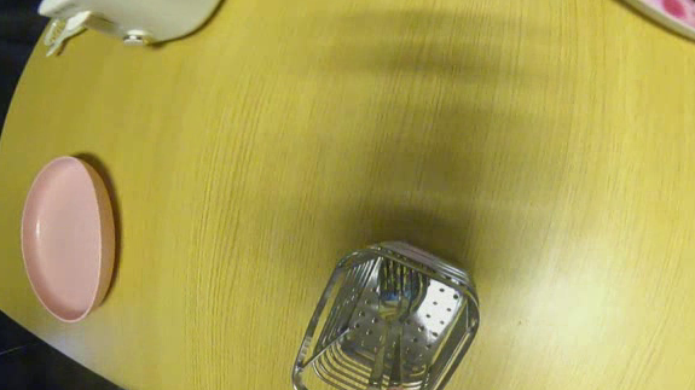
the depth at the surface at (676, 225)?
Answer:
Roughly 21.6 cm from the viewpoint.
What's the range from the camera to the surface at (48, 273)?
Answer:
41.1 cm from the camera.
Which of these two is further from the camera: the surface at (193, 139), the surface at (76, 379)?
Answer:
The surface at (76, 379).
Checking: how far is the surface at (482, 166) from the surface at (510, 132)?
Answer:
I'd say 3.6 cm.
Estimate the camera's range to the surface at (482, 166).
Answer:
The depth is 26.7 cm.
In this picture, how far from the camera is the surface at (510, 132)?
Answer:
26.4 cm.
